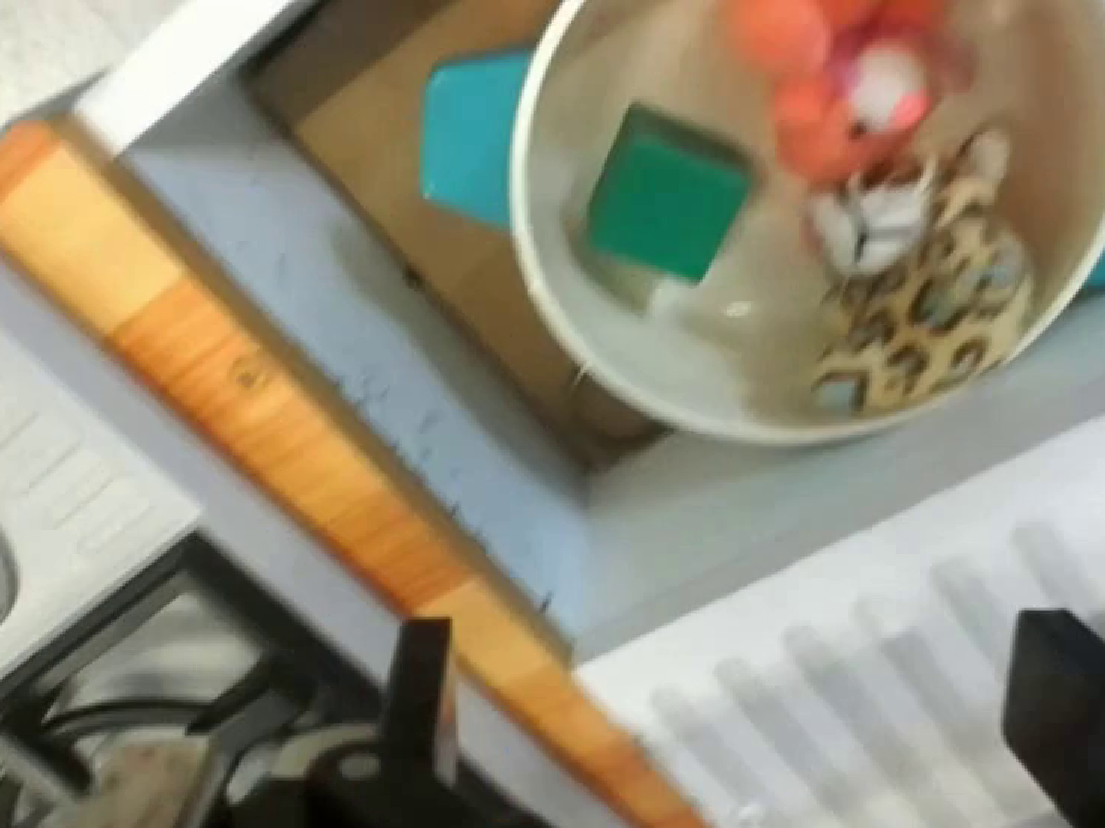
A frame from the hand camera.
**Question:** How far back from the lens is the white pot (inches)? Roughly is fine. Reply in plain English.
**Answer:** 11 inches.

**Question:** Determine whether the green block is narrower than 0.5 inches.
**Answer:** no

**Question:** Please report the distance between the lens and the leopard-spotted plush toy at (x=935, y=307). Answer in inches. Roughly is fine. Reply in plain English.
**Answer:** It's about 10 inches away.

**Question:** Say how far the green block at (x=669, y=193) is from the white pot at (x=764, y=354). Answer in inches. Roughly is fine. Reply in plain English.
**Answer:** It comes to 2 inches.

**Question:** Next, the distance between the leopard-spotted plush toy at (x=935, y=307) and the coral plush toy at (x=818, y=92). Answer in inches. Roughly is fine. Reply in plain English.
**Answer:** 2 inches

